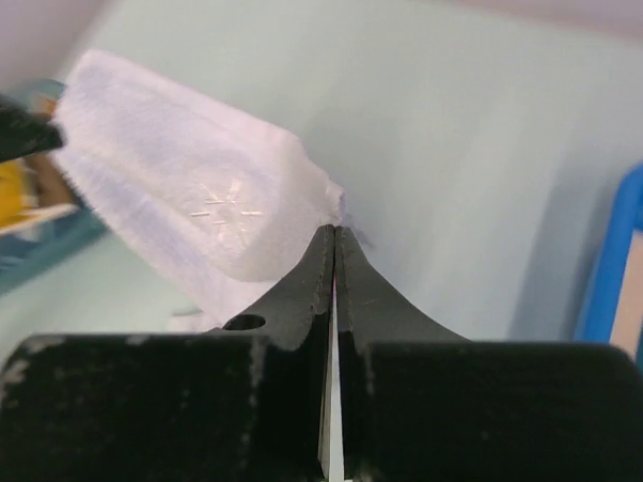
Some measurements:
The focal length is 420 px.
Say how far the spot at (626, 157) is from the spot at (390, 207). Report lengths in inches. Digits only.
9.7

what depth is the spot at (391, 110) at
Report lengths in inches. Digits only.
19.6

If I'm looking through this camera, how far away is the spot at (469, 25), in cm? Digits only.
52.5

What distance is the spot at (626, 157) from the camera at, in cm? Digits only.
41.3

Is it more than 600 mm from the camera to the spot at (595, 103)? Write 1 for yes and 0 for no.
0

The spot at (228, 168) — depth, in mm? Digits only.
229

